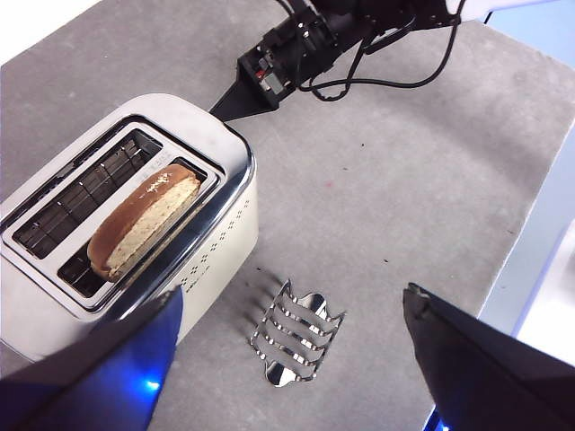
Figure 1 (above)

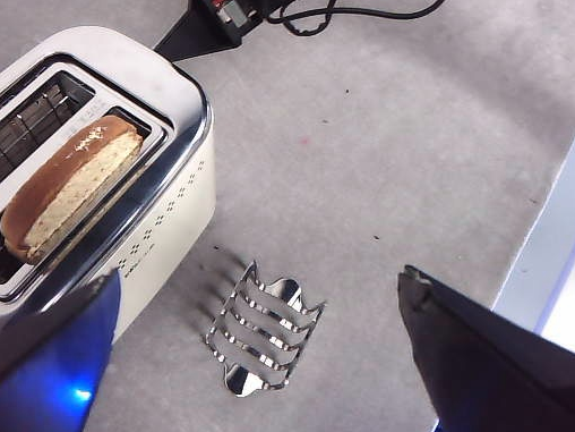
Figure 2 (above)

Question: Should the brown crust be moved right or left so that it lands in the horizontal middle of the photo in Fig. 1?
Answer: right

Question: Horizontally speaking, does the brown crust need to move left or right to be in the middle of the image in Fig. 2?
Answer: right

